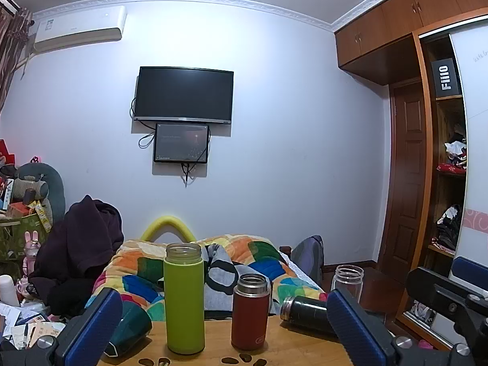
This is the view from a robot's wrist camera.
Operator: If I tell someone standing where the camera is to look left of the dark teal cup to find the shorter red flask near (251, 312), is that correct advice?
Robot: No.
Operator: Starting from the middle of the photo, should the arm slide left or right to touch the dark teal cup?
Robot: Left.
